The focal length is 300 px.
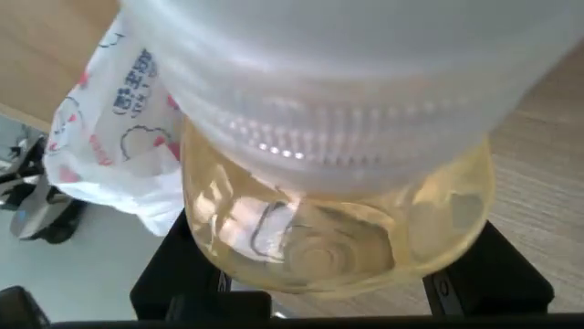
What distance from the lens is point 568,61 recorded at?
0.265 m

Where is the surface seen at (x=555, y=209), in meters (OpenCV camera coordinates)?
(0.210, 0.038, 0.232)

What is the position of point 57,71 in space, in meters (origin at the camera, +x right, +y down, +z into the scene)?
(-0.491, -0.189, 0.625)

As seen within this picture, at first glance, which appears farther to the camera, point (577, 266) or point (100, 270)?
point (100, 270)

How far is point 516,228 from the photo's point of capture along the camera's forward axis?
0.780 feet

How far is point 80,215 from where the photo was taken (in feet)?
4.747

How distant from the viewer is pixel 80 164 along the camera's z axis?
15.64 inches

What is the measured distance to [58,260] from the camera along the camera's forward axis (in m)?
1.371

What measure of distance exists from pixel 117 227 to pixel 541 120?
1495 millimetres

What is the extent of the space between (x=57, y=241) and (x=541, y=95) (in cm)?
181.3

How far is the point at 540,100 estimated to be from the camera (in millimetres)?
264

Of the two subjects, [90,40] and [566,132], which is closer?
[566,132]

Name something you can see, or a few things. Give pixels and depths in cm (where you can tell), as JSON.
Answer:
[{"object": "bottle", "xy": [338, 210]}, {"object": "shopping bag", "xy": [119, 137], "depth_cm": 43.7}]

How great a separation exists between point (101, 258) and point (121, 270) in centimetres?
14.4

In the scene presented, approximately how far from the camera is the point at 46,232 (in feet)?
4.501

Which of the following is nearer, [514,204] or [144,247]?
[514,204]

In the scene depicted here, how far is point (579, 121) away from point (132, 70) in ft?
1.624

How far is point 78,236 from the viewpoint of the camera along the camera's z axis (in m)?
1.392
